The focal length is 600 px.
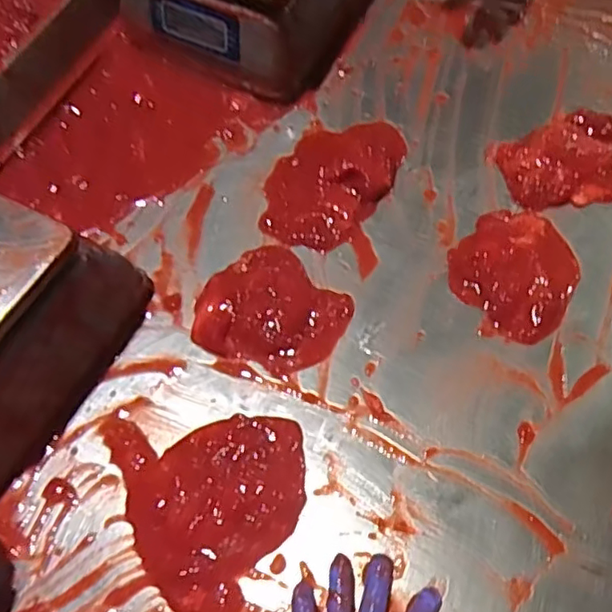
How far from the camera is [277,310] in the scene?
24.22 inches

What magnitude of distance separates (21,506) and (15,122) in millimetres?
445

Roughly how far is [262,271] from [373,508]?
0.897 ft

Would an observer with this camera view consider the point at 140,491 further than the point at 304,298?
No

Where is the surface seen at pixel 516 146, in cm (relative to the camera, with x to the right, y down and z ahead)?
(24.1, -17.6, 67.6)

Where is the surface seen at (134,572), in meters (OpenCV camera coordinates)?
(-0.148, 0.235, 0.516)

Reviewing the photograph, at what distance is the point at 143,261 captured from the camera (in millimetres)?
675

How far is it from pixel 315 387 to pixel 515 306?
8.50 inches

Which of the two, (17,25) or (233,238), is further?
(17,25)

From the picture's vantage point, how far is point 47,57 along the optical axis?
2.577ft

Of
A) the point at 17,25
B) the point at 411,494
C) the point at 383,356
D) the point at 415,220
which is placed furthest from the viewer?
the point at 17,25

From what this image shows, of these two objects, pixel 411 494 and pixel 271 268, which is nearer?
pixel 411 494

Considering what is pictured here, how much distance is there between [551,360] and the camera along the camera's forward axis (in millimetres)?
566

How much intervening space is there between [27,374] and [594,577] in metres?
0.520

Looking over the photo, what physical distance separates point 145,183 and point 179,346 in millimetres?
220

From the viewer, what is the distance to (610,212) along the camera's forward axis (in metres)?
0.636

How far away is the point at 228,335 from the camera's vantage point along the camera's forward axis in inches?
23.99

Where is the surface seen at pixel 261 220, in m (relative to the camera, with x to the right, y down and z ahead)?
(-0.046, -0.089, 0.684)

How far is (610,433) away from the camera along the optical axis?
1.708 ft

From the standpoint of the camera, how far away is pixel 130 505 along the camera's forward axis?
1.777ft

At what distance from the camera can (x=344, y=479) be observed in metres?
0.532

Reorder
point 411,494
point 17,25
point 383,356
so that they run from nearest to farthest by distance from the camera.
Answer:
point 411,494 → point 383,356 → point 17,25

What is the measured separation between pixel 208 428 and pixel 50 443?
0.499 ft
